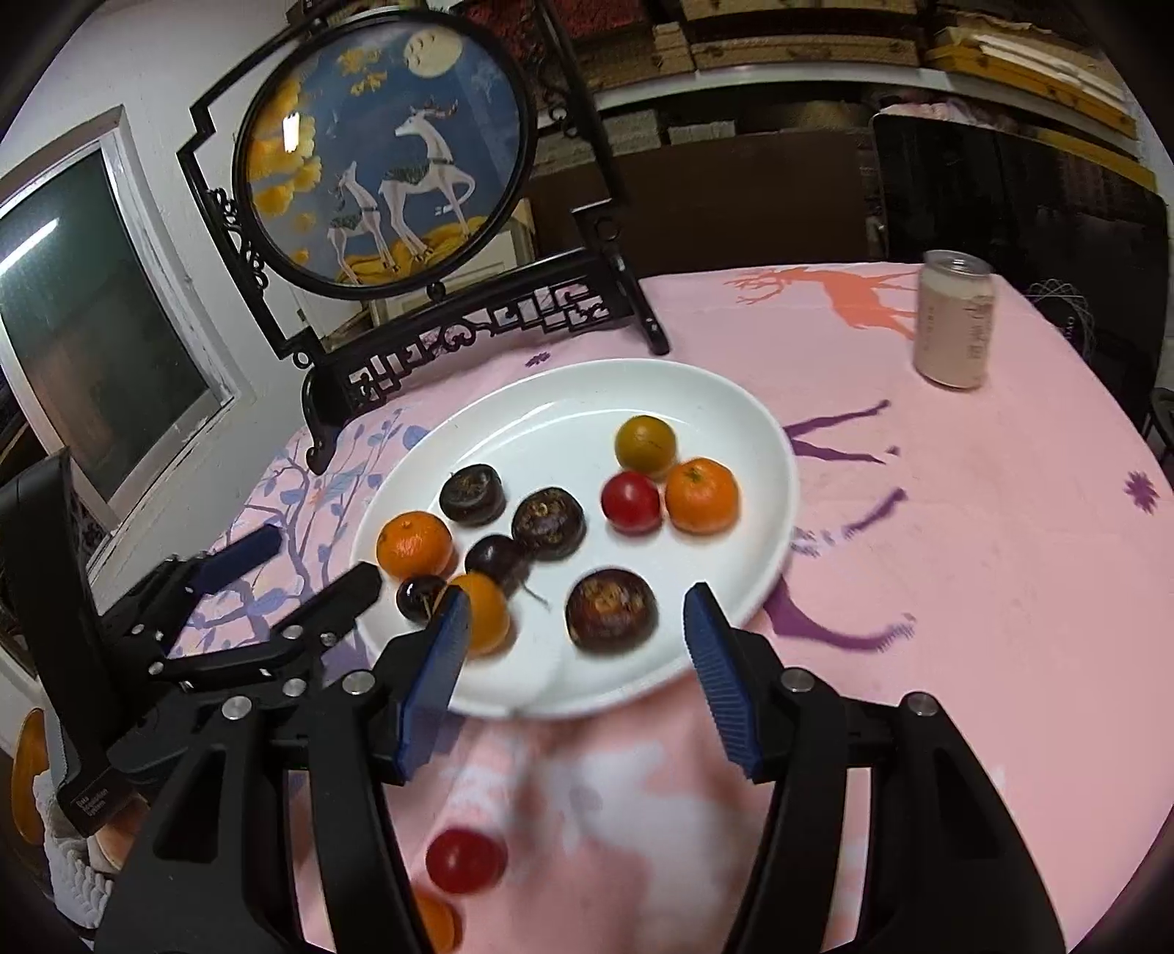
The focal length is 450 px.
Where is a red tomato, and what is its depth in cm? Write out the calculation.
Location: (629, 501)
Endpoints: (619, 472), (643, 535)
Size in the image = sqrt((643 - 619)^2 + (535 - 472)^2) = 67 px
Actual size: about 3.4 cm
Distance = focal length * actual size / size in the image = 450 * 3.4 / 67 = 22.8 cm
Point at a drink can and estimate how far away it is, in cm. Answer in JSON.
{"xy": [954, 327], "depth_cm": 21.0}
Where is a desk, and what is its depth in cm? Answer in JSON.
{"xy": [954, 551], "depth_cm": 16.4}
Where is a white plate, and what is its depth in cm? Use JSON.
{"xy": [756, 456], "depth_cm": 22.9}
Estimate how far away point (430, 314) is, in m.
0.414
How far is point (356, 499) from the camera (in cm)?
35.8
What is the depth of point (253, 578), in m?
0.331
